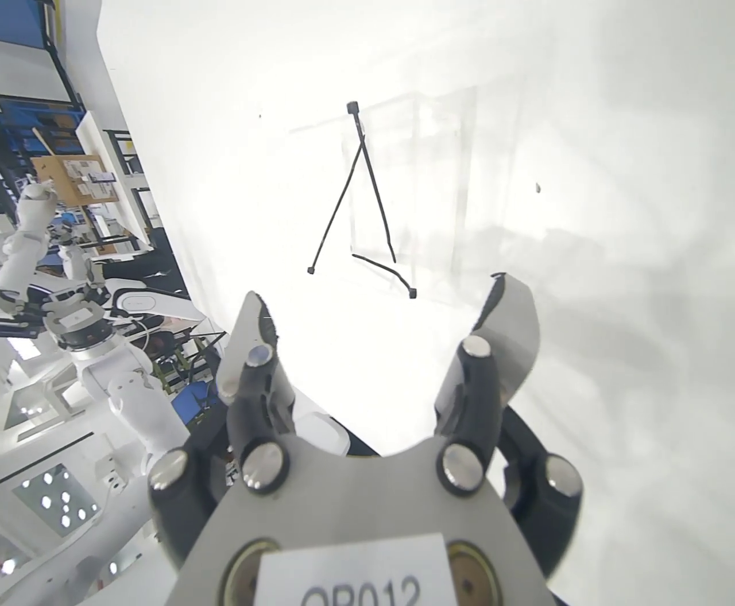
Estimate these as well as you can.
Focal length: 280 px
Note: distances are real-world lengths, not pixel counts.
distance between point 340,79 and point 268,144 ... 11 centimetres
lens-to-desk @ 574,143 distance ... 11 centimetres
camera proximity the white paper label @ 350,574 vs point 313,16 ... The white paper label @ 350,574
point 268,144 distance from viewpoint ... 24 centimetres
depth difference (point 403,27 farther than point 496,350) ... 5 centimetres
